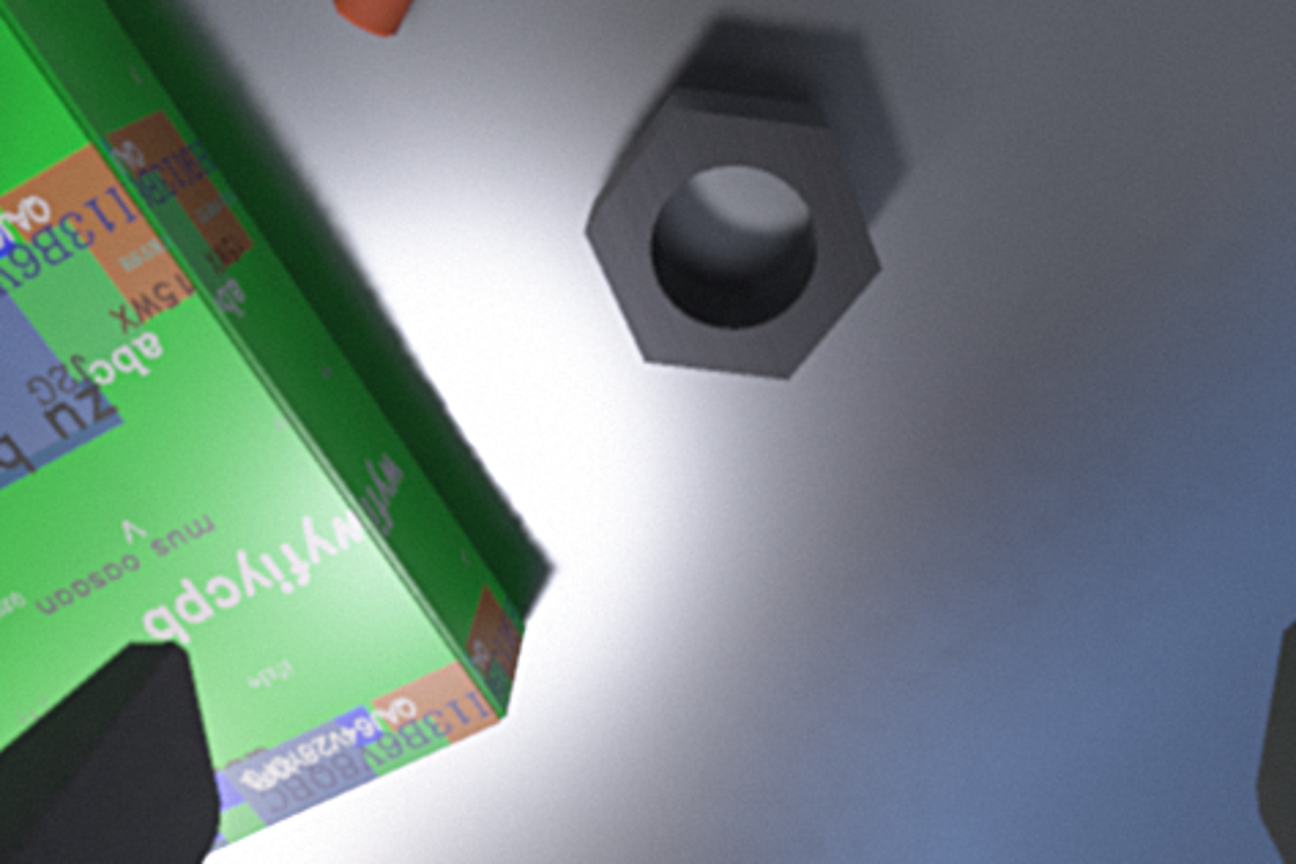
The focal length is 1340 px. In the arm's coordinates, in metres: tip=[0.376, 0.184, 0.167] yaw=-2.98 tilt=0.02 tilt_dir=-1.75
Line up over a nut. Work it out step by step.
Nut: pixel (747, 315)
Where the gripper would land: (715, 229)
Offset right in the image: about 0.004 m
Offset up in the image: about -0.011 m
Image right, in the arm's axes = (cos(yaw), sin(yaw)) = (cos(-2.98), sin(-2.98)) = (-0.987, -0.161)
Image up, in the arm's axes = (-sin(yaw), cos(yaw)) = (0.161, -0.987)
Move = offset right * image right + offset up * image up = 0.004 * (-0.987, -0.161) + (-0.011) * (0.161, -0.987) = (-0.006, 0.010) m
New position = tip + move = (0.376, 0.184) + (-0.006, 0.010) = (0.370, 0.194) m
Distance to move = sqrt((-0.006)^2 + 0.010^2) = 0.012 m
Already lined up (within 0.02 m)? 0.012 < 0.02, so yes
